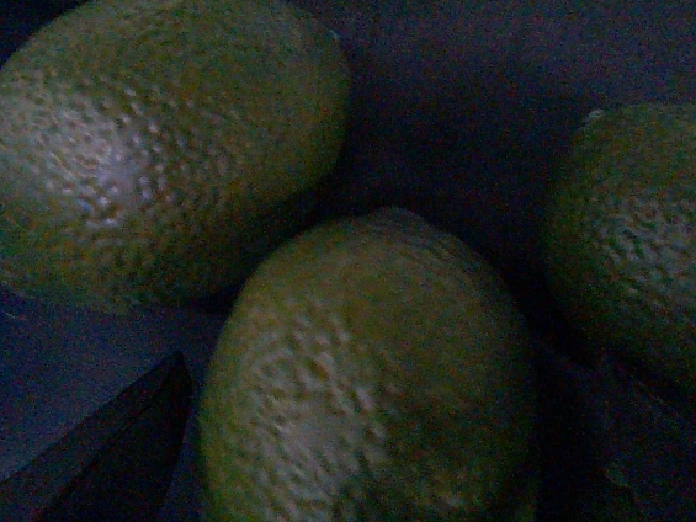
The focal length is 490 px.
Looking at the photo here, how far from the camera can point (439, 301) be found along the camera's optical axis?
3.01 inches

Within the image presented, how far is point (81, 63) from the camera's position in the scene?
0.08 metres

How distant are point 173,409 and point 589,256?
8.4 cm

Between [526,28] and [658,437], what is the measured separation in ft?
0.42

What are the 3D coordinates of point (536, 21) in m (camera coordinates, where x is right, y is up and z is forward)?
(0.061, 0.078, 0.158)

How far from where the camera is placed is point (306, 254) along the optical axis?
8.3cm

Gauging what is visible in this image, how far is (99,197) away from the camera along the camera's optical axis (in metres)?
0.08

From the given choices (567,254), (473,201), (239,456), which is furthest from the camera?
(473,201)

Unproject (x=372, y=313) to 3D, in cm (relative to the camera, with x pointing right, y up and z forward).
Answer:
(0.4, -0.8, 7.2)

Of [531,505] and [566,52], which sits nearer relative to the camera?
[531,505]

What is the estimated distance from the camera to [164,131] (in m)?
0.08

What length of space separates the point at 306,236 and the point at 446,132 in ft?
0.24

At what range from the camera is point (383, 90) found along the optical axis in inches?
5.79

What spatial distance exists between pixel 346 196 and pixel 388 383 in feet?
0.25

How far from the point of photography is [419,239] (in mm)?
86

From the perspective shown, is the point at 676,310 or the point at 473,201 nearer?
the point at 676,310

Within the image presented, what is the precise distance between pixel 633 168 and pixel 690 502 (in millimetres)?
58

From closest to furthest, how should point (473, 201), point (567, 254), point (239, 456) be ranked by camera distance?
point (239, 456) → point (567, 254) → point (473, 201)

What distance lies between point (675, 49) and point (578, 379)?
119 mm

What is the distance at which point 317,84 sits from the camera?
0.309 ft

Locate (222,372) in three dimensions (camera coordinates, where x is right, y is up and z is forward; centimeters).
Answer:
(-2.0, -1.8, 8.0)

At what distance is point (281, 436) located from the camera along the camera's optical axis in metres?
0.07

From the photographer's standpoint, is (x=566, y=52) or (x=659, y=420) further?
(x=566, y=52)
